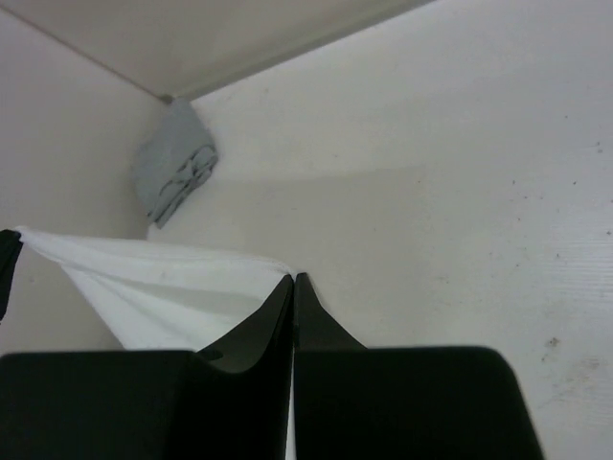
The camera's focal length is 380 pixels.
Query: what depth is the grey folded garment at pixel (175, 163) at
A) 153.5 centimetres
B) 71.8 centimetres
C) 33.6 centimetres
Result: B) 71.8 centimetres
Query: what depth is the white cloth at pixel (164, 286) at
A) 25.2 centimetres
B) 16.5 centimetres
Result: A) 25.2 centimetres
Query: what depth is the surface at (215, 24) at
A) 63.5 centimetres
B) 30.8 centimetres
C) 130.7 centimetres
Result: A) 63.5 centimetres
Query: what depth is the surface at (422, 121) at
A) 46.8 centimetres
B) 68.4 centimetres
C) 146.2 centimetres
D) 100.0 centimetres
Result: A) 46.8 centimetres
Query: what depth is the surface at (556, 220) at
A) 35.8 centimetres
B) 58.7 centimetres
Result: A) 35.8 centimetres
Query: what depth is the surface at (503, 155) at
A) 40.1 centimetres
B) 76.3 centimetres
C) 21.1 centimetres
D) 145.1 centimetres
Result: A) 40.1 centimetres
